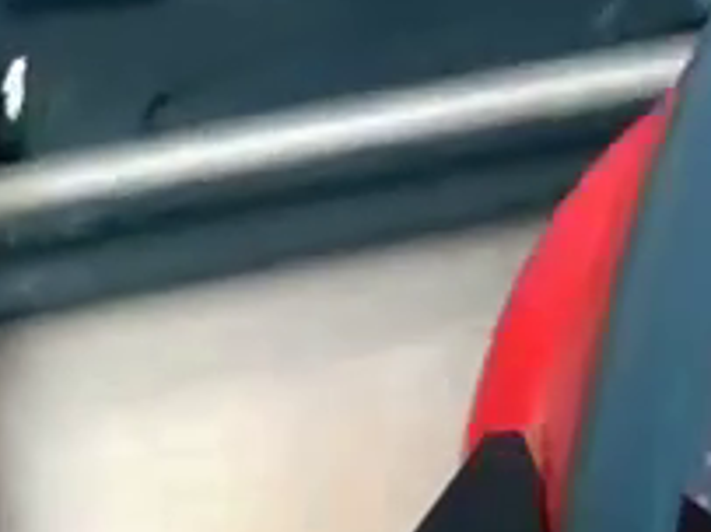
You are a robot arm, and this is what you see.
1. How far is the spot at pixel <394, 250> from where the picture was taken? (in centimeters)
25.2 centimeters
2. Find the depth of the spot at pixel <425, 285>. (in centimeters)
25.0 centimeters
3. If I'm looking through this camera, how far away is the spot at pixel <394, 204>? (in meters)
0.245 meters
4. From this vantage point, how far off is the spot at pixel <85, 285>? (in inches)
9.5 inches
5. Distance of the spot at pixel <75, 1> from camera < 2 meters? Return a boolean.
true
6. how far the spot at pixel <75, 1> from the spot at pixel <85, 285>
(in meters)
0.462 meters
